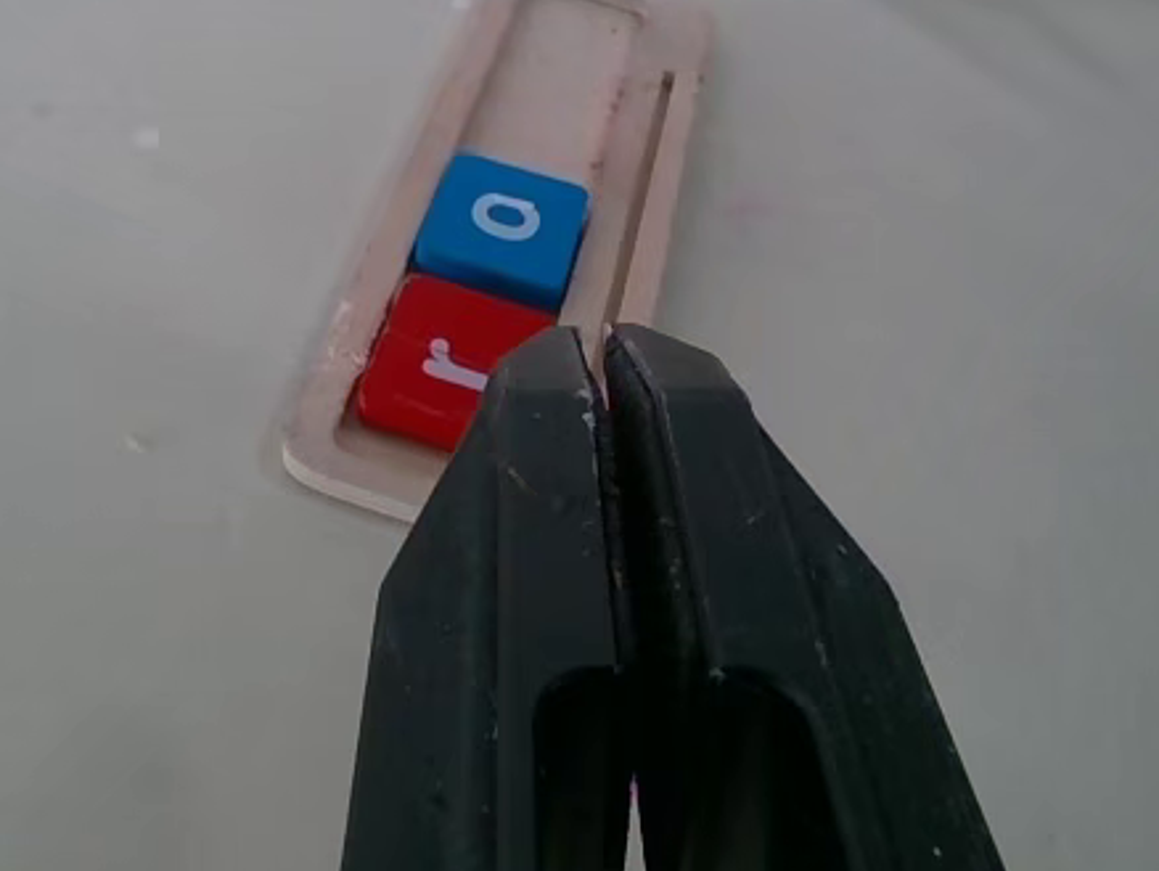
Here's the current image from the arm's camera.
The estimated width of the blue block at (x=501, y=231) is 32mm.
